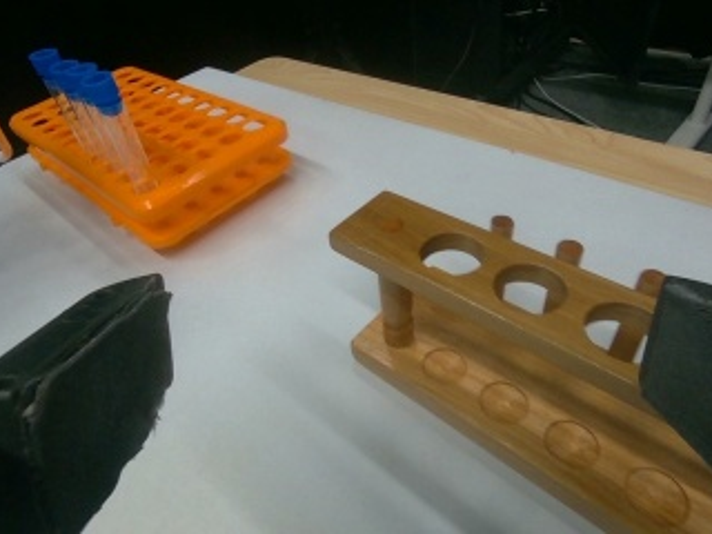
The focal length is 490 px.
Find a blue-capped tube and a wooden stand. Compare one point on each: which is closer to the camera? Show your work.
Blue-capped tube: at (99, 83), depth ≈ 25.1 cm
Wooden stand: at (499, 359), depth ≈ 21.8 cm
Depths: 21.8 < 25.1
Closer to the camera: wooden stand
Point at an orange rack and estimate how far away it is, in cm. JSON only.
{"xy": [216, 154], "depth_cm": 32.3}
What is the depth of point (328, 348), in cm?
25.4
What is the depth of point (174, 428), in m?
0.23
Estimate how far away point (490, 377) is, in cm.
21.2
